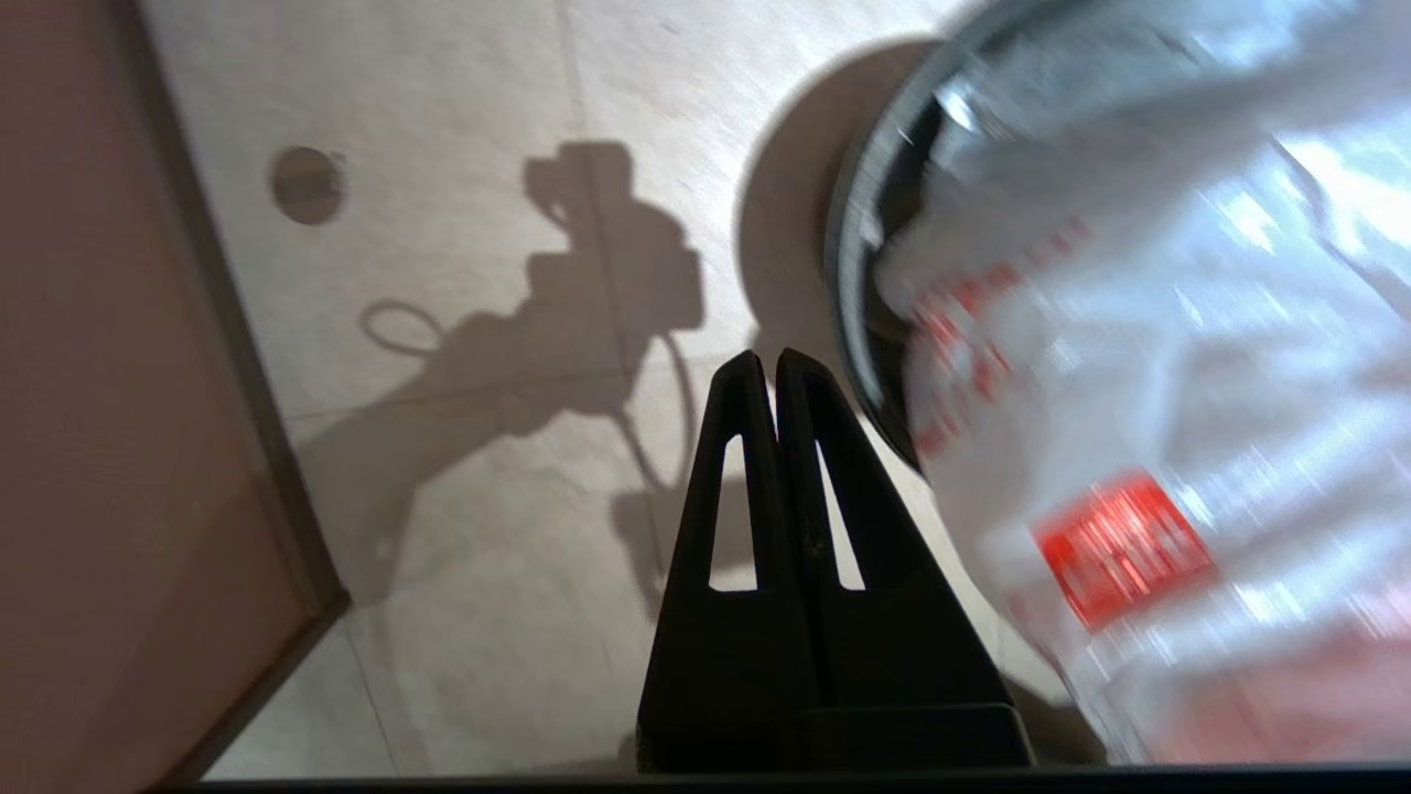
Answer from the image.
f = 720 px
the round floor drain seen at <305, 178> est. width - 0.057 m
